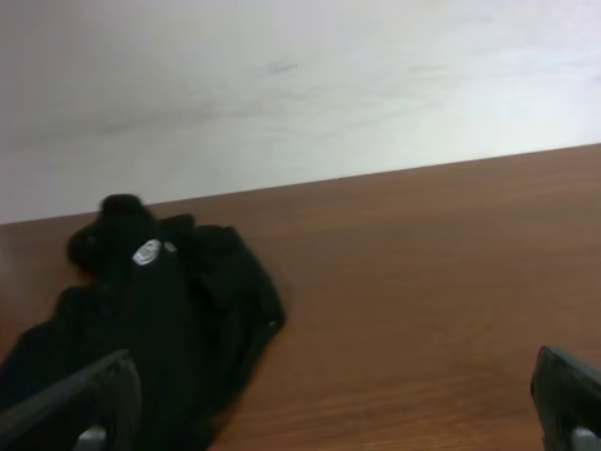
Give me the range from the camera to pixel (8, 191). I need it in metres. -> 0.656 metres
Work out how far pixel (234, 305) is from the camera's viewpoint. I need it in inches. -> 14.1 inches
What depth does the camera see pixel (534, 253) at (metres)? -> 0.387 metres
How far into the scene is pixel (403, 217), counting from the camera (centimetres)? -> 49.1 centimetres
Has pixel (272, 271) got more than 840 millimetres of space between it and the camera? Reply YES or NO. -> NO
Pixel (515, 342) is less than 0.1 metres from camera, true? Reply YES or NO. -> NO
